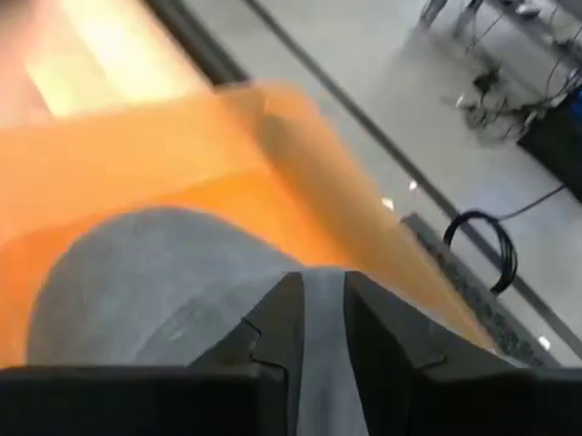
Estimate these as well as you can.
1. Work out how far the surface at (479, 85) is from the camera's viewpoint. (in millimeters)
2090
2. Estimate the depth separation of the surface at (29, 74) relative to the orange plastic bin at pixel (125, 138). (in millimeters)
64
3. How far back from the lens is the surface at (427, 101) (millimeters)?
1909
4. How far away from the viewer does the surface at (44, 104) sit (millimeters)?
249
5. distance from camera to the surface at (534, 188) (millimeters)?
1802
